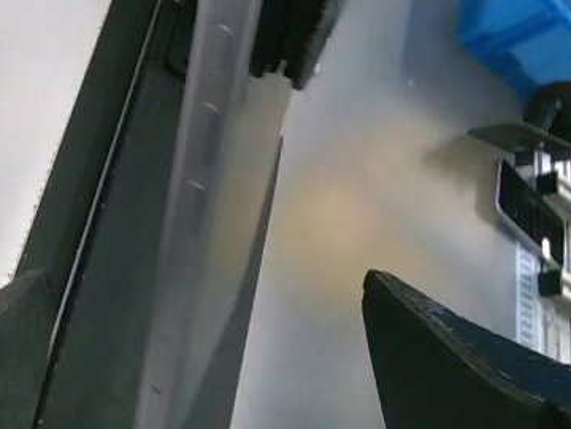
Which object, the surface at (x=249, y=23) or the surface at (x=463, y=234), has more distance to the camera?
the surface at (x=463, y=234)
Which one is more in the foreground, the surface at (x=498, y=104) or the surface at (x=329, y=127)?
the surface at (x=329, y=127)
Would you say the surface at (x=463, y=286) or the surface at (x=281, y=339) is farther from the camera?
the surface at (x=463, y=286)
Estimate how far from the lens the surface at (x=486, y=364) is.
9.2 cm
